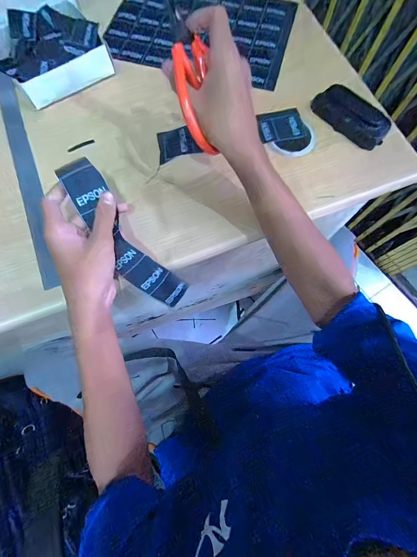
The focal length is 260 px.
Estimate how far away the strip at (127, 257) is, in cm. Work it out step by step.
Opposite edges: (64, 165), (173, 306)
True size ≈ 19.8 cm
Apparent size = √((173 − 64)² + (306 − 165)²) = 178 px
Depth = focal length × true size / apparent size = 260 × 19.8 / 178 = 28.9 cm
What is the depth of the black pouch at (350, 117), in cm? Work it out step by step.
Opposite edges: (315, 96), (382, 142)
True size ≈ 11.3 cm
Apparent size = √((382 − 315)² + (142 − 96)²) = 81 px
Depth = focal length × true size / apparent size = 260 × 11.3 / 81 = 36.3 cm
